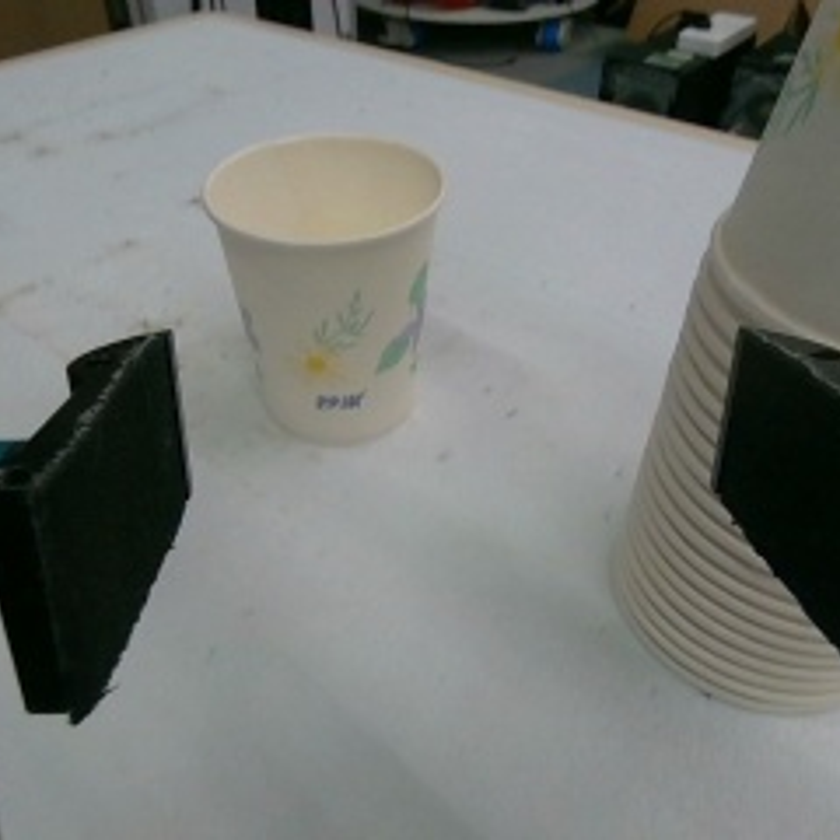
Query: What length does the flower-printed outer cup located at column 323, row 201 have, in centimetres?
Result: 9.9cm.
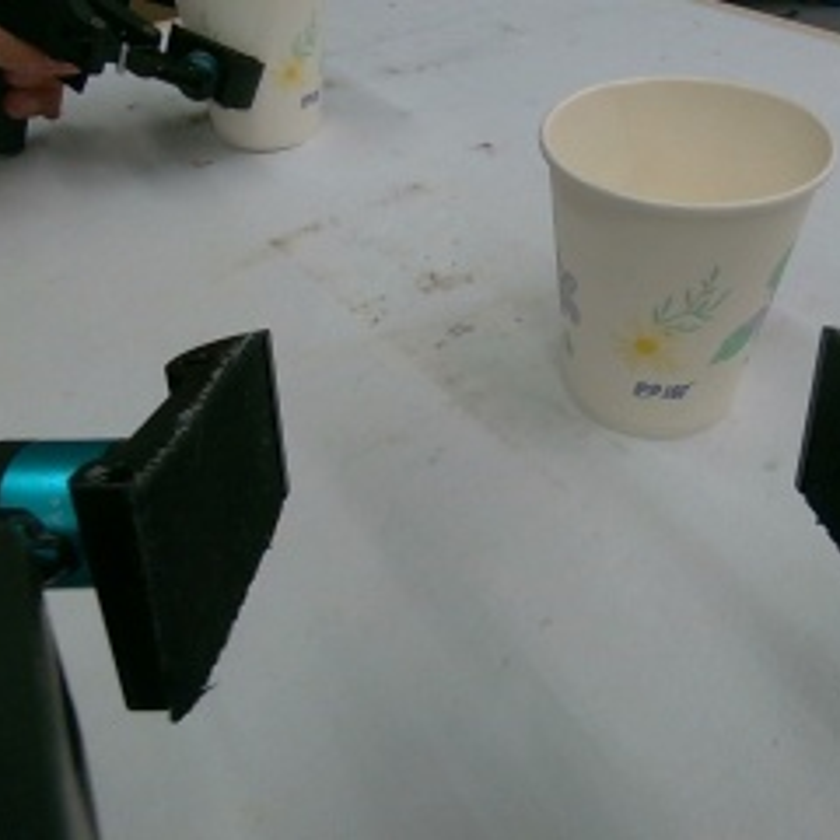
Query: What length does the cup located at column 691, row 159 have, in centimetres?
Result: 9.9cm.
